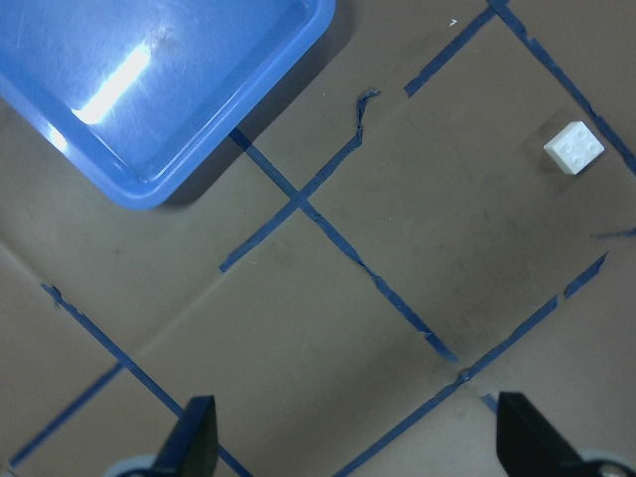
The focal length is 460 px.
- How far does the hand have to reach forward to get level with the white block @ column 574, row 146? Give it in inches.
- Something like 9.5 inches.
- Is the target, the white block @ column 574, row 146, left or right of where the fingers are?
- Right, as far as I can tell.
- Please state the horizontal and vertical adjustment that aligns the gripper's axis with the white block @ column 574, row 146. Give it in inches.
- Go 7.9 inches right and 4.3 inches up.
